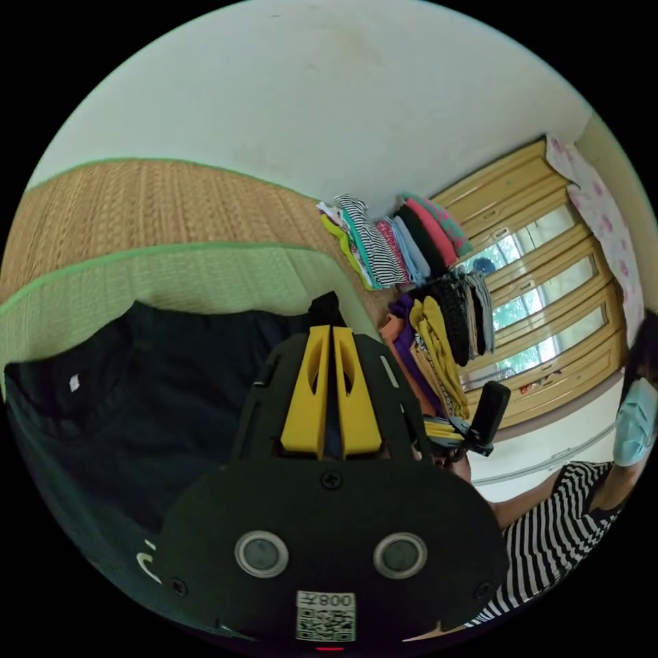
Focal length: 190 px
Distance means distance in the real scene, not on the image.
Measured point to point, the spot at (x=238, y=283) and the spot at (x=356, y=181) are 64.0 cm apart.
Looking through the camera, the spot at (x=482, y=277) is about 65.8 cm away.
The distance from the camera to the spot at (x=288, y=205) comes out to 44.8 cm.
Of the two, the spot at (x=356, y=181) and the spot at (x=403, y=234), the farther is the spot at (x=403, y=234).
Taking depth into account, the spot at (x=403, y=234) and the spot at (x=482, y=277) are 39.8 cm apart.
The distance from the camera to the spot at (x=192, y=210) comes out to 23.2 cm.
